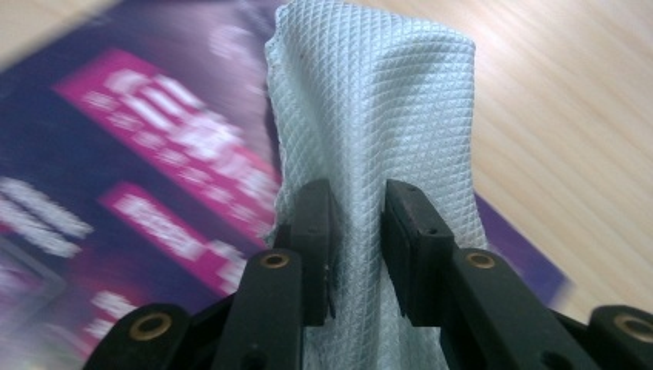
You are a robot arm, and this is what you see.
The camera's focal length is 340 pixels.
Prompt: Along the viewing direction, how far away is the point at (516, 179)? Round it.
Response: Roughly 0.15 m

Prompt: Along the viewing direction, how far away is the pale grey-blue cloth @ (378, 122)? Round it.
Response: Roughly 0.09 m

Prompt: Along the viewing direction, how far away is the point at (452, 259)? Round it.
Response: Roughly 0.07 m

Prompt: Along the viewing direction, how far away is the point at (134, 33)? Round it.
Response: Roughly 0.13 m

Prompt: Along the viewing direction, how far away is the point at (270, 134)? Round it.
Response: Roughly 0.13 m

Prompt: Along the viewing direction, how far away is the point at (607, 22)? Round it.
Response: Roughly 0.19 m

